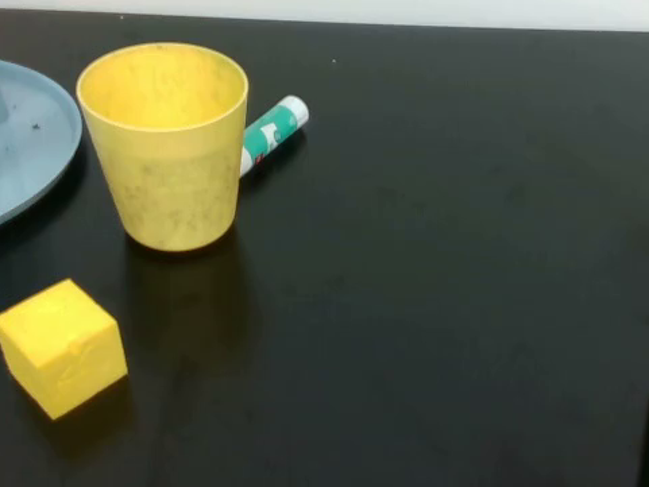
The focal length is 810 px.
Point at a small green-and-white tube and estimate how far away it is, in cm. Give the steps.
Position in the image: (273, 132)
Opposite edges: (257, 120), (279, 146)
Apparent size = sqrt((279 - 257)**2 + (146 - 120)**2) = 34 px
Real size ~ 1.9 cm
Distance from the camera = focal length * real size / apparent size = 810 * 1.9 / 34 = 45.3 cm
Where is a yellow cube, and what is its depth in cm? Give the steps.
Position in the image: (61, 347)
Opposite edges: (34, 295), (92, 397)
Apparent size = sqrt((92 - 34)**2 + (397 - 295)**2) = 117 px
Real size ~ 4.8 cm
Distance from the camera = focal length * real size / apparent size = 810 * 4.8 / 117 = 33.2 cm
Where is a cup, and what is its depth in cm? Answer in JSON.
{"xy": [165, 145], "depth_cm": 35.5}
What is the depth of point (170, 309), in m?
0.38
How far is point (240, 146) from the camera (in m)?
0.40
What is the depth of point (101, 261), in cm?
39.9
